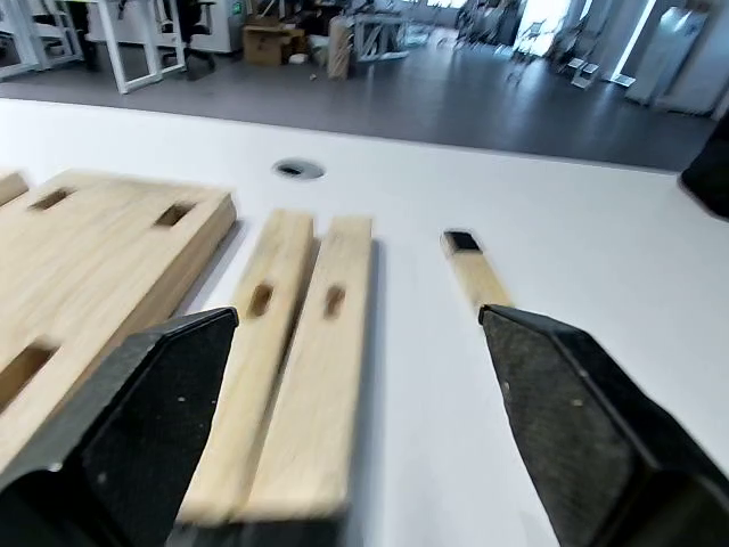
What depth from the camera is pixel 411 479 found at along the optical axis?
0.154 meters

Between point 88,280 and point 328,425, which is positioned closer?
point 328,425

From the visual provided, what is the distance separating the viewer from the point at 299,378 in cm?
15.9

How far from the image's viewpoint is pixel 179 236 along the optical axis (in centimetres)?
22.6

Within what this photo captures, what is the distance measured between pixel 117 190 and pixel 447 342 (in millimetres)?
266

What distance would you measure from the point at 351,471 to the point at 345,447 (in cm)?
2.5

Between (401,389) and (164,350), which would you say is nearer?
(164,350)

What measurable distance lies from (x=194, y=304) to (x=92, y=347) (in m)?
0.066

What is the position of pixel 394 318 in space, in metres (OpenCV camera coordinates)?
(0.022, 0.016, 0.228)

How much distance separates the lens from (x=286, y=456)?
0.132m

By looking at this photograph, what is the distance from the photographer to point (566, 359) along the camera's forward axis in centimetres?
6.4

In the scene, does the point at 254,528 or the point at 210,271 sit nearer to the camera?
the point at 254,528

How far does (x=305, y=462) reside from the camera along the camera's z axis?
13.1 centimetres

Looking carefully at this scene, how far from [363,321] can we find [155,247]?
138mm

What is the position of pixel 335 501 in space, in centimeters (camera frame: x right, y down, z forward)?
(-0.9, 7.2, 12.1)

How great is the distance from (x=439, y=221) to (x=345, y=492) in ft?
0.871

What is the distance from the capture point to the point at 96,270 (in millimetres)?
194

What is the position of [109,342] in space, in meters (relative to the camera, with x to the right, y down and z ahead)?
(-0.116, 0.022, 0.160)

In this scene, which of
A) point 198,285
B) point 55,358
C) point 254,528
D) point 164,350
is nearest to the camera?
point 164,350

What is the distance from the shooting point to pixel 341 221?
0.890 ft

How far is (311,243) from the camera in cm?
25.1

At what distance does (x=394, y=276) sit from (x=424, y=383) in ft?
0.310

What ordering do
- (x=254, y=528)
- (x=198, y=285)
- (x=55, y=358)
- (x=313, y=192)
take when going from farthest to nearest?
(x=313, y=192)
(x=198, y=285)
(x=55, y=358)
(x=254, y=528)
